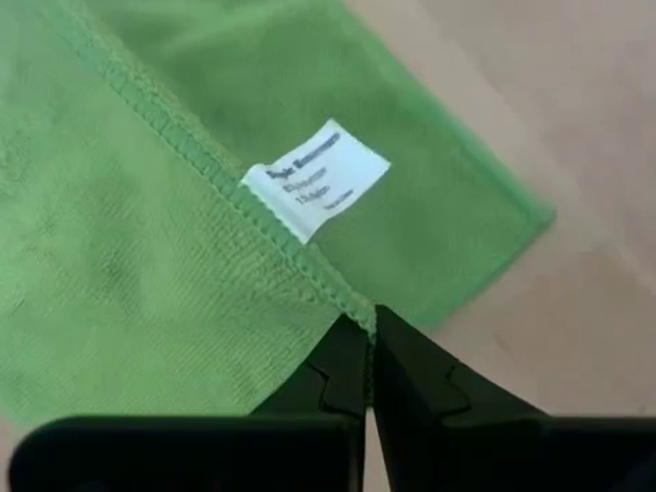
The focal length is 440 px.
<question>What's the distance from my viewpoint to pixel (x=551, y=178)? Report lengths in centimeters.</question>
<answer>13.7 centimeters</answer>
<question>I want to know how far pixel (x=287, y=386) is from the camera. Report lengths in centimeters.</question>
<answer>6.6 centimeters</answer>
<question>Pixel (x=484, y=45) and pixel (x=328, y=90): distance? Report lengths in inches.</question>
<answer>2.1 inches</answer>
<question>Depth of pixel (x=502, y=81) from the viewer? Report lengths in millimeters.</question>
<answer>143 millimeters</answer>
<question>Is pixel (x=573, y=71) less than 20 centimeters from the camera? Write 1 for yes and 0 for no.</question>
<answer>1</answer>
